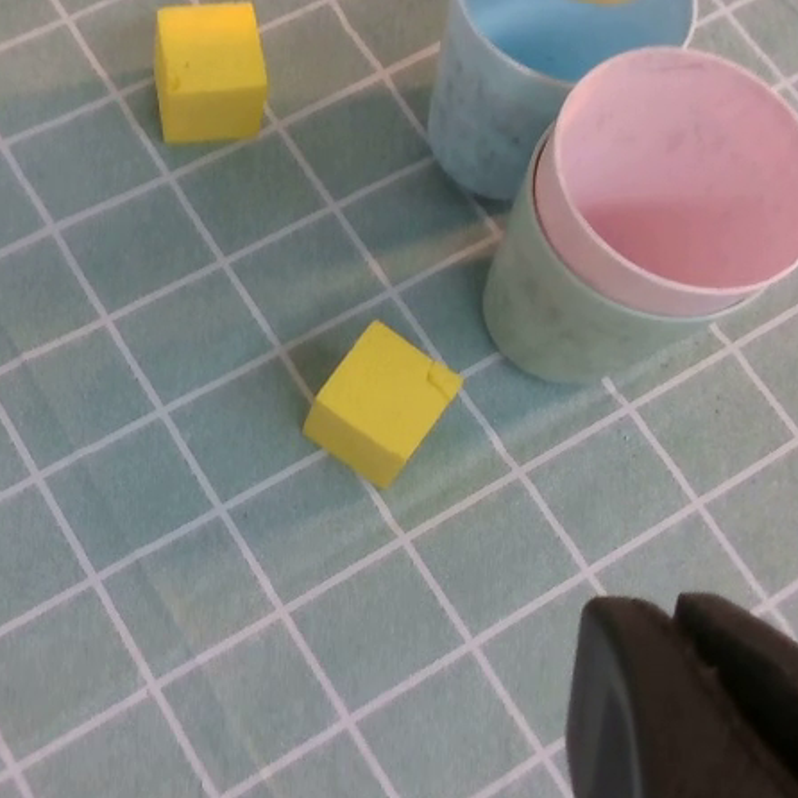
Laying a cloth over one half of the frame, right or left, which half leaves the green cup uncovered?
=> left
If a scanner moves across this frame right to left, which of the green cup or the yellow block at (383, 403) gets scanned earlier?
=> the green cup
